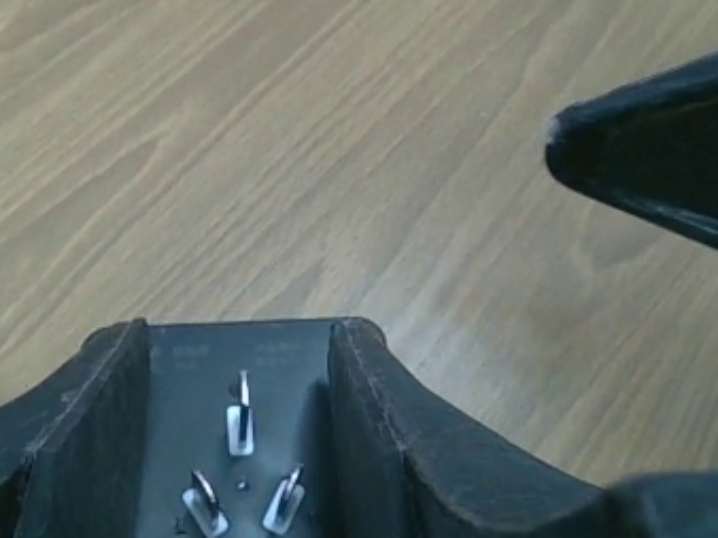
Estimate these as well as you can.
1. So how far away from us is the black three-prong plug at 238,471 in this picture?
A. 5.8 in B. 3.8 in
A
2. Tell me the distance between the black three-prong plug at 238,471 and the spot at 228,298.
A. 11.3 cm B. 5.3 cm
A
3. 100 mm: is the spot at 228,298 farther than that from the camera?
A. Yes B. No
A
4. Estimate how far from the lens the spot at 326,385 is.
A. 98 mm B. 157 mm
B
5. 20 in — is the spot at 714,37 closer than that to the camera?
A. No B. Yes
B
